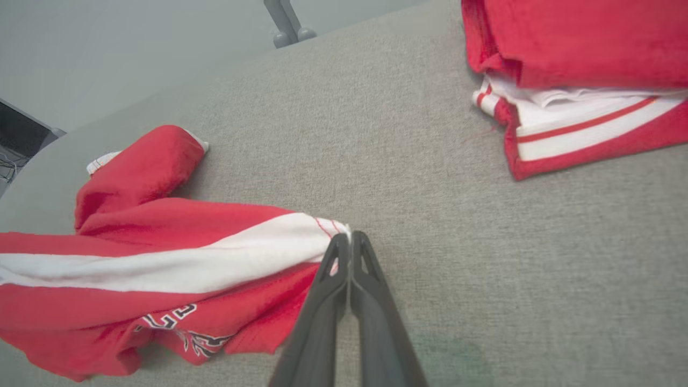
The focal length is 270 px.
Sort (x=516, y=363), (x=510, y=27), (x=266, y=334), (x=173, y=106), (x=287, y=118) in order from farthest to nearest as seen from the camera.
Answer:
(x=173, y=106)
(x=287, y=118)
(x=510, y=27)
(x=266, y=334)
(x=516, y=363)

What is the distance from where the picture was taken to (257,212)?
0.136 meters

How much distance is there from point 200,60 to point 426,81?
0.692 metres

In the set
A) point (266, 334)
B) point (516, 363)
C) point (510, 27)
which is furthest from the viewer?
point (510, 27)

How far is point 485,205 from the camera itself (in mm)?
146

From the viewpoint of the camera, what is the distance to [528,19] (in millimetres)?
157

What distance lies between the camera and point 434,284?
0.138m

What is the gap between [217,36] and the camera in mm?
604

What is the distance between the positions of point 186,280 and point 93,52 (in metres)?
0.891

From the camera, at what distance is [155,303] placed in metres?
0.132

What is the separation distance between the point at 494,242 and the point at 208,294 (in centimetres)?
14.8

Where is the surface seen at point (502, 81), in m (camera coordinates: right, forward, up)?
(0.101, 0.165, 0.085)

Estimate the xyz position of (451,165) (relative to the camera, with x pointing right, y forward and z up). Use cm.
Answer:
(6.6, 16.2, 3.0)

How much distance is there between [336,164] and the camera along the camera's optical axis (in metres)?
0.190

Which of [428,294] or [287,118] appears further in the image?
[287,118]

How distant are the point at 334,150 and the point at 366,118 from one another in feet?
0.117

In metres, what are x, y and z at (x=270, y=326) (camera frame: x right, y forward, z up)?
(-0.037, 0.136, -0.057)

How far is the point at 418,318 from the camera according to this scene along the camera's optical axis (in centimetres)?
13.4

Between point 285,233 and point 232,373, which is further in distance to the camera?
point 232,373

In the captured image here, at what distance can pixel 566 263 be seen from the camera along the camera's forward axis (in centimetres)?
12.3

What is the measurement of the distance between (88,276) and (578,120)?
277 mm

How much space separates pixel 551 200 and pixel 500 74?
0.088 meters

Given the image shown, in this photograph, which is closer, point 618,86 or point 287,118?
point 618,86
